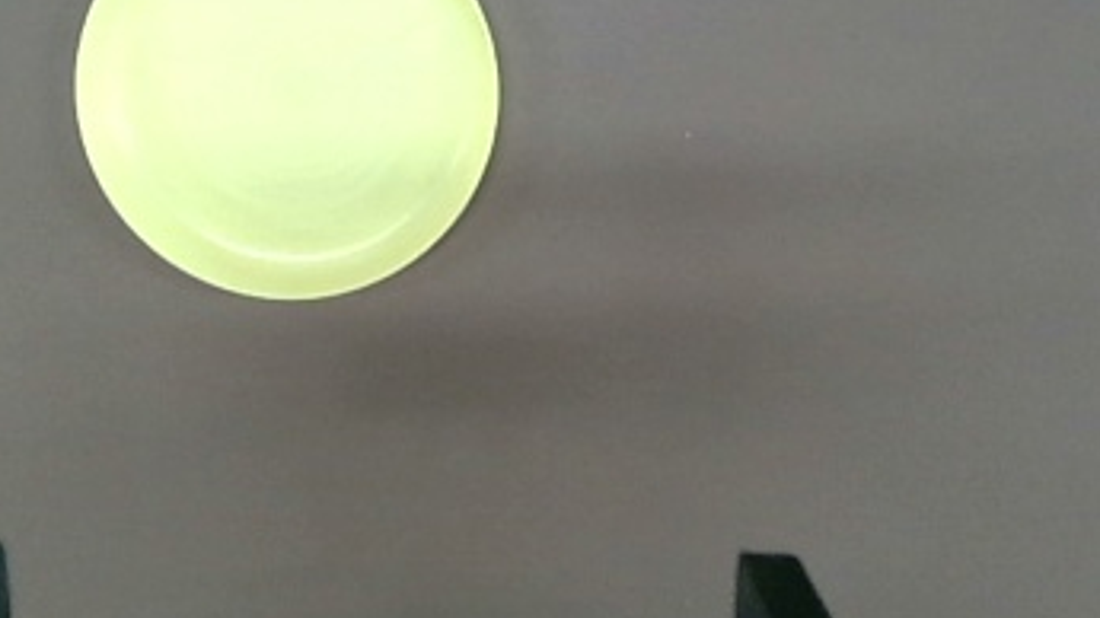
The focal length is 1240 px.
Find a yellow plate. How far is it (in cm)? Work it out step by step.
Pixel: (288, 68)
Edges: (78, 89), (495, 89)
Apparent size = 495 - 78 = 417 px
Physical size ≈ 18.5 cm
Depth = focal length * physical size / apparent size = 1240 * 18.5 / 417 = 55.0 cm
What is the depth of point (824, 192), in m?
0.56
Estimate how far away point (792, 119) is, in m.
0.56
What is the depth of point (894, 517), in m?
0.58
